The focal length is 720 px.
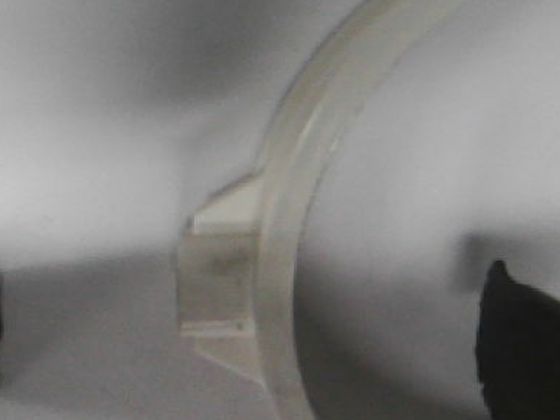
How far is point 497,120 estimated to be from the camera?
0.434 ft

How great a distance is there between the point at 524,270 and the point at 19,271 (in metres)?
0.09

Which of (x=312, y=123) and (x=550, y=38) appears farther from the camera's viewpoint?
(x=550, y=38)

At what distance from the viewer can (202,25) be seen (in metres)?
0.12

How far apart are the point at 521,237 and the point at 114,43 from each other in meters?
0.08

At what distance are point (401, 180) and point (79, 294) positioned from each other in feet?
0.20

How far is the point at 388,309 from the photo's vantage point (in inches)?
5.33

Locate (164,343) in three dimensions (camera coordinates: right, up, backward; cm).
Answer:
(-2.1, -2.4, -12.9)

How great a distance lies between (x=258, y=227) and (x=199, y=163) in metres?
0.02

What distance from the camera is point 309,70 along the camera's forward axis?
0.12m

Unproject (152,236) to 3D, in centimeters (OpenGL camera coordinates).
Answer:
(-2.2, -0.5, -12.5)

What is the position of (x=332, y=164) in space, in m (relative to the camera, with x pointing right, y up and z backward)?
(0.009, 0.008, -0.128)

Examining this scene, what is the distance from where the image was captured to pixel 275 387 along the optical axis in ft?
0.38

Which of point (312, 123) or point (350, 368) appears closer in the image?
point (312, 123)

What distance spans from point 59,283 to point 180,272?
2.4cm

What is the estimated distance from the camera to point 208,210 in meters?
0.12

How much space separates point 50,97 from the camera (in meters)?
0.12

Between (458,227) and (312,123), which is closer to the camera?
(312,123)

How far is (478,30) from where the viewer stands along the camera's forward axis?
0.418ft

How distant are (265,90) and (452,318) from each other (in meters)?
0.06

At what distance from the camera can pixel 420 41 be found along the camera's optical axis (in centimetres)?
12.6
